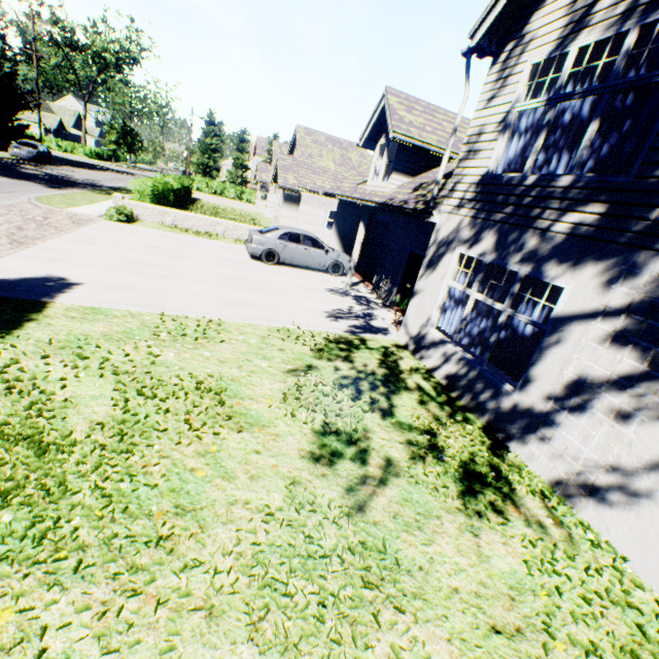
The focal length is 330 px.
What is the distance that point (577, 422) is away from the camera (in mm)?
4664

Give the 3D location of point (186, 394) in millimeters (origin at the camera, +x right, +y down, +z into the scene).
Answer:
(-2137, 980, 4938)

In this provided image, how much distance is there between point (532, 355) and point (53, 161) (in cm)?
4736

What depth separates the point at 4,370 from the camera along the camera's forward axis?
14.9ft

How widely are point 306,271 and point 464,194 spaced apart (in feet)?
27.6

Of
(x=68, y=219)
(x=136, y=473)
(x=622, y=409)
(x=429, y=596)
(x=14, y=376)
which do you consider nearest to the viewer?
(x=429, y=596)

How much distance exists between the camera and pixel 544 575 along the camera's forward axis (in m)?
3.59

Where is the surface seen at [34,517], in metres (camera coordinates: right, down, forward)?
(-2.61, 1.66, 2.92)

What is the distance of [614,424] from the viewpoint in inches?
167

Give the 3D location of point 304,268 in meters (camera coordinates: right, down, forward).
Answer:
(-1.17, -2.83, 15.23)

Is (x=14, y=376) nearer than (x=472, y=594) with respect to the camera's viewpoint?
No

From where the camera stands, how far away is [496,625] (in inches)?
118

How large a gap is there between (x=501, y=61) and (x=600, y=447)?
24.5 feet

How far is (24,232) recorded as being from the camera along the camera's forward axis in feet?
33.8

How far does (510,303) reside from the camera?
5.98 metres

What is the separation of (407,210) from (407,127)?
3.34 m

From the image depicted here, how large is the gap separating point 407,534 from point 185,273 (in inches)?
375

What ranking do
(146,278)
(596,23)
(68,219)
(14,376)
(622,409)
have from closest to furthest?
(622,409) < (14,376) < (596,23) < (146,278) < (68,219)

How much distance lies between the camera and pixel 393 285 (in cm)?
1239

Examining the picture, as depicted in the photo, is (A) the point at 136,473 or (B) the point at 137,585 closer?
(B) the point at 137,585

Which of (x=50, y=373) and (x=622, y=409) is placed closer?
(x=622, y=409)

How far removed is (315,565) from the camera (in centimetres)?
306

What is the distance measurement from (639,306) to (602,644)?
3.64 metres
